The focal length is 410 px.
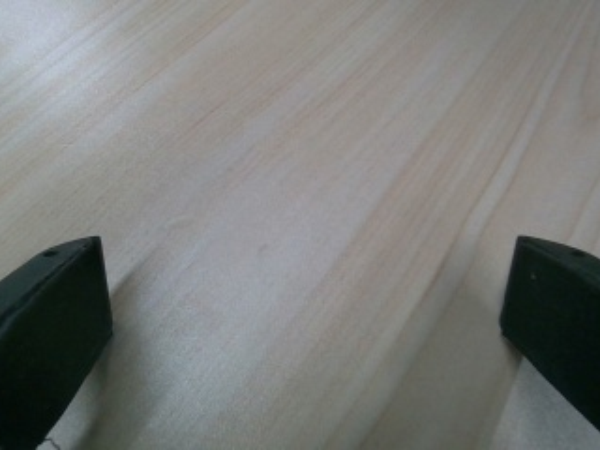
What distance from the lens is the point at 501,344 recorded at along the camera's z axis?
10.8cm

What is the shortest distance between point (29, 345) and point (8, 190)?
92mm

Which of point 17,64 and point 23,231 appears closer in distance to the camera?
point 23,231

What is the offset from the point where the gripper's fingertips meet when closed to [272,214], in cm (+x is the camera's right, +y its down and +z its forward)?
(-0.8, -1.1, 1.1)

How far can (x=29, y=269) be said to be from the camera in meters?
0.069

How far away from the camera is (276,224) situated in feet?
0.406

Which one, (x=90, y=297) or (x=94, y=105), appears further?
(x=94, y=105)

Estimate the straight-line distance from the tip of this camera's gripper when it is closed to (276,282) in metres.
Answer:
0.011

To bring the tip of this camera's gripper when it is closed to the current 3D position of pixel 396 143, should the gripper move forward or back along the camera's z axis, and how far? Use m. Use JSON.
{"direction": "forward", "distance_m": 0.025}

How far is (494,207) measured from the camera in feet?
0.421

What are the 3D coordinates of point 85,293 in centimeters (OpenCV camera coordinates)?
(-4.1, 1.3, 7.5)

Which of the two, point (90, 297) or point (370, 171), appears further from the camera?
point (370, 171)

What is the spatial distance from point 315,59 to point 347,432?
0.420 feet

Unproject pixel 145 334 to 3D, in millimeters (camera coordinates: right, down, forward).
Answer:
(-42, 30, 107)

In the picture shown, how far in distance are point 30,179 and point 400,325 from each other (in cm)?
12.5

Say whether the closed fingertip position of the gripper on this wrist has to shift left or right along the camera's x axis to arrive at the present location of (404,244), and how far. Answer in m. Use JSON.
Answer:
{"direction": "right", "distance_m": 0.031}

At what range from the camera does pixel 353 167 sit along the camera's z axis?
0.441ft

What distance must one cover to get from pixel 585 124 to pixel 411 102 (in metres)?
0.057

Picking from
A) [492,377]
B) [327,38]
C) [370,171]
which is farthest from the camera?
[327,38]

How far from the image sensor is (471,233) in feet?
0.407

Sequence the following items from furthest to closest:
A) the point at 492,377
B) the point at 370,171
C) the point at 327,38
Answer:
the point at 327,38 → the point at 370,171 → the point at 492,377

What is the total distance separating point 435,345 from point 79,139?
131mm

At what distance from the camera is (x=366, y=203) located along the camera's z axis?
0.128 meters

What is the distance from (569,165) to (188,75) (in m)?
0.134

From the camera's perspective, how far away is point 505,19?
169 mm

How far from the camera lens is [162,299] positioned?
0.112 metres

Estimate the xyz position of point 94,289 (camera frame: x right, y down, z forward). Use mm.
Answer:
(-42, 13, 79)
